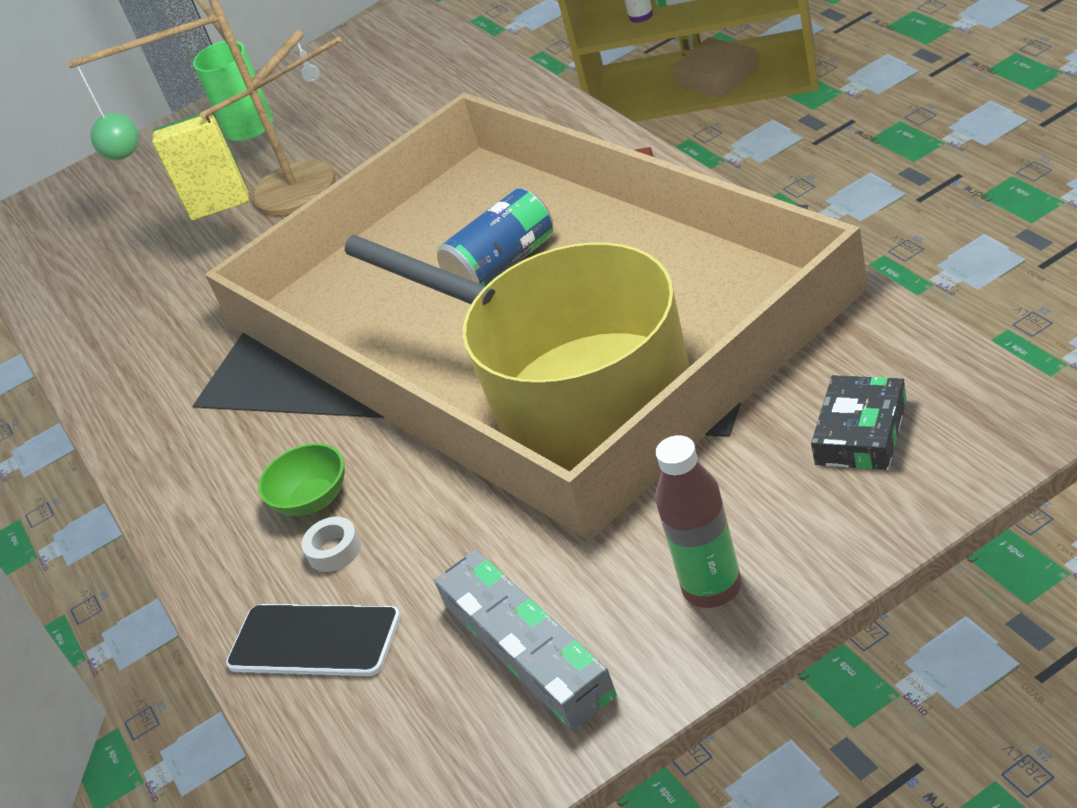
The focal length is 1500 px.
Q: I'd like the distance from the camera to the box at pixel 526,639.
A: Maybe 121 centimetres.
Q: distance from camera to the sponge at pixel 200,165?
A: The depth is 172 centimetres.
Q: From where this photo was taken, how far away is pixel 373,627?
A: Close to 131 centimetres.
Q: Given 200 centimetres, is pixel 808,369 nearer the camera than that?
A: yes
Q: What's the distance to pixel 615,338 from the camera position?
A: Estimated at 152 centimetres.
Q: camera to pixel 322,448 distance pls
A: I'd say 147 centimetres.
